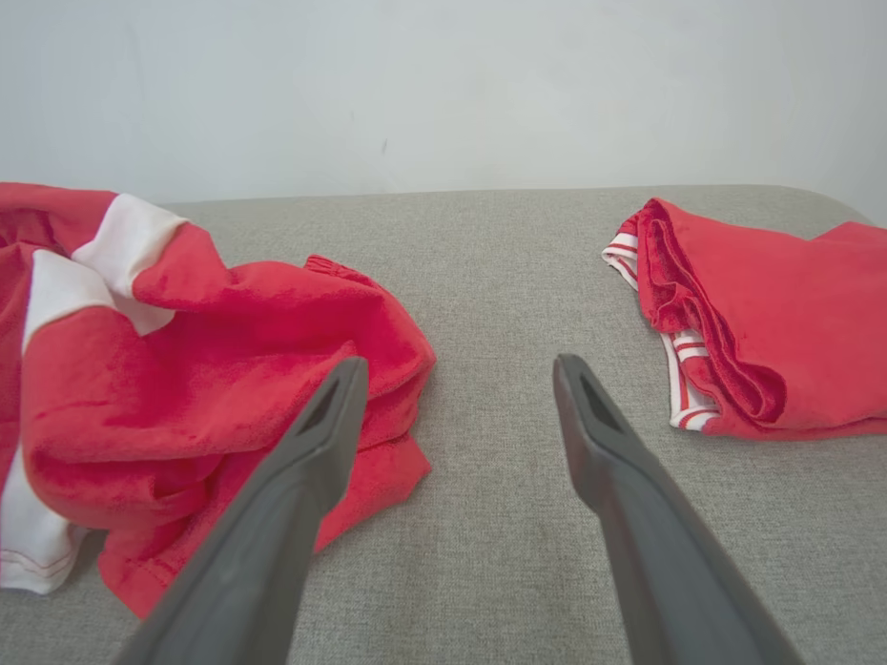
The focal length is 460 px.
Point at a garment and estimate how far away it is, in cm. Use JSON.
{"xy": [105, 365], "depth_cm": 14.6}
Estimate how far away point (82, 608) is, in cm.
17.3
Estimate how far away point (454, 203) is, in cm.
41.4
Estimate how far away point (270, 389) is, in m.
0.159
